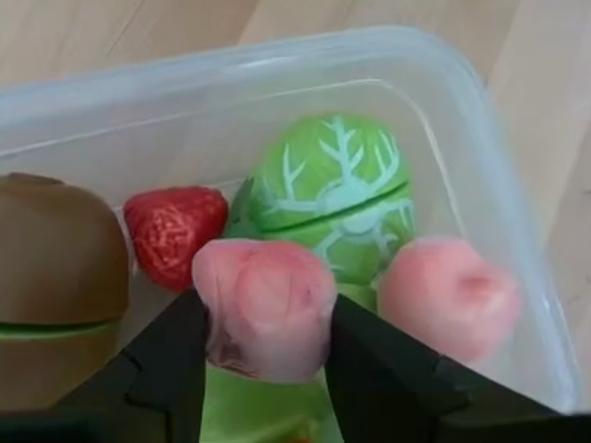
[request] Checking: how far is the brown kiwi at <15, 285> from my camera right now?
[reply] 3.9 in.
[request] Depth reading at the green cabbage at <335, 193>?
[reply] It's roughly 5.1 in from the lens.
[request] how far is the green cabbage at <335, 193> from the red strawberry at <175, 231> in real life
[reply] It's about 1.7 in.
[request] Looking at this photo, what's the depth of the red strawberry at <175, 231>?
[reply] Around 4.8 in.
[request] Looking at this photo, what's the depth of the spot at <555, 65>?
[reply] Approximately 8.7 in.
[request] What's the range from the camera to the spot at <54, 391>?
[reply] Estimated at 4.0 in.
